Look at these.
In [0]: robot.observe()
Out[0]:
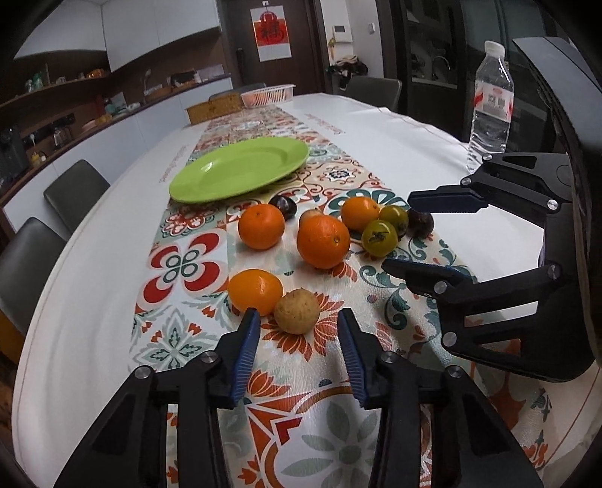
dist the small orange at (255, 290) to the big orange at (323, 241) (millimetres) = 56
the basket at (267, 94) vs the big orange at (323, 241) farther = basket
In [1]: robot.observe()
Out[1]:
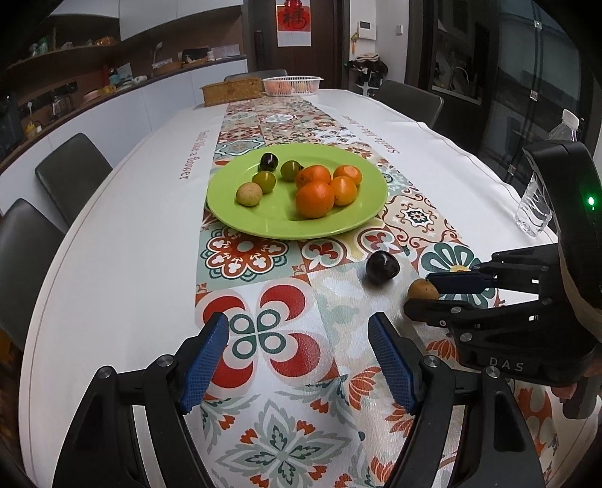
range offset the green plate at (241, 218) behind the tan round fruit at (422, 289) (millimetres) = 70
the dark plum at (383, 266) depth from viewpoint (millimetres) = 177
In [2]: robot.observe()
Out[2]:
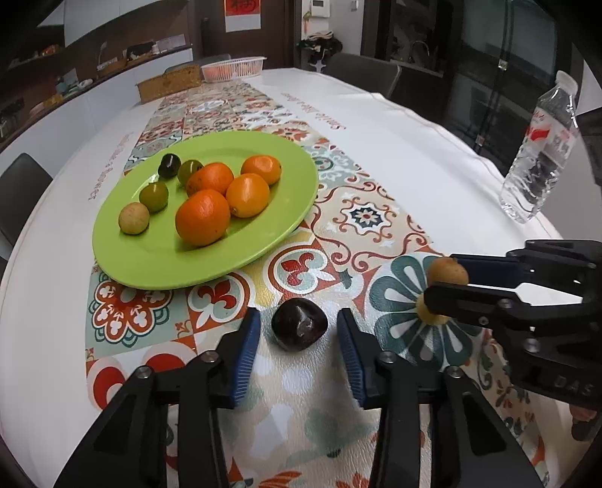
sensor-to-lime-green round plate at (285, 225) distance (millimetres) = 152
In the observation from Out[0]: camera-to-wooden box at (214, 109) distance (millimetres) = 866
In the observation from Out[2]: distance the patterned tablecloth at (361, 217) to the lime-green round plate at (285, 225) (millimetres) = 70
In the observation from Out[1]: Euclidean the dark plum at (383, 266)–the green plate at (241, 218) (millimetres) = 143
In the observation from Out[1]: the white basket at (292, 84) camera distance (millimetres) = 781
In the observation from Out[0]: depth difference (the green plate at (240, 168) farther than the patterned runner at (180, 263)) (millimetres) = 127
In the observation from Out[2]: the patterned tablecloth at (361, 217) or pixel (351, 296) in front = pixel (351, 296)
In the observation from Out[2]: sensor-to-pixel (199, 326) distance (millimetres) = 129
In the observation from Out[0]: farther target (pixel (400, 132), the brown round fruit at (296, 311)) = pixel (400, 132)
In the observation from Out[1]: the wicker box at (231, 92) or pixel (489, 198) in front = pixel (489, 198)
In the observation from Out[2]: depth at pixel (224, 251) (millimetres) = 142
